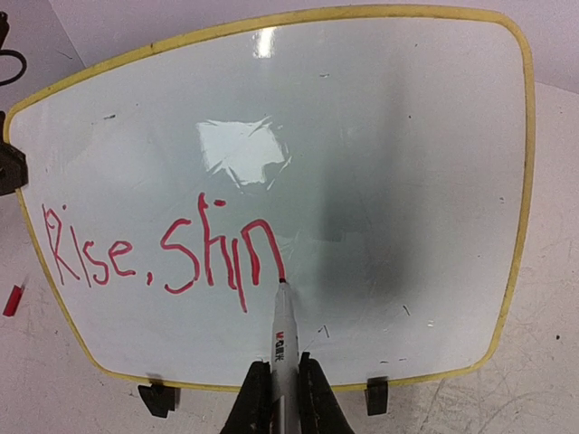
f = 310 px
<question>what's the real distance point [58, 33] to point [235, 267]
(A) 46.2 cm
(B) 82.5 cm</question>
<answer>(B) 82.5 cm</answer>
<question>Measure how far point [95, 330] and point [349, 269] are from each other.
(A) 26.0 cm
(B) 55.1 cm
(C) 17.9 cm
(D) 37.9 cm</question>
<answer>(C) 17.9 cm</answer>
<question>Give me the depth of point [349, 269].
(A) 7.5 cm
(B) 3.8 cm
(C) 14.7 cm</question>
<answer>(C) 14.7 cm</answer>
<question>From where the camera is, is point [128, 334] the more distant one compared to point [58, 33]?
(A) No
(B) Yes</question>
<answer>(A) No</answer>
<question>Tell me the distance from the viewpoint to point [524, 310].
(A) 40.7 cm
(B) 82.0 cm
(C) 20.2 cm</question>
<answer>(C) 20.2 cm</answer>
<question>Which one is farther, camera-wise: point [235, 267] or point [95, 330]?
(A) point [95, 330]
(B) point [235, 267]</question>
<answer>(A) point [95, 330]</answer>
